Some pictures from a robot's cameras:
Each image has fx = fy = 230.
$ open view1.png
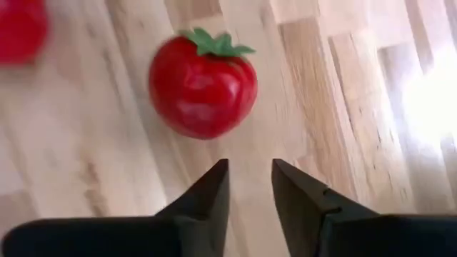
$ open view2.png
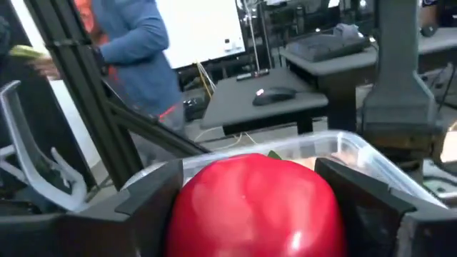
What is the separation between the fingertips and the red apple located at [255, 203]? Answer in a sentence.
I'd put it at 3.6 centimeters.
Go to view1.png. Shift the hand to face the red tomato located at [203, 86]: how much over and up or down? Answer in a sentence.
The offset is 2.7 centimeters to the left and 3.2 centimeters up.
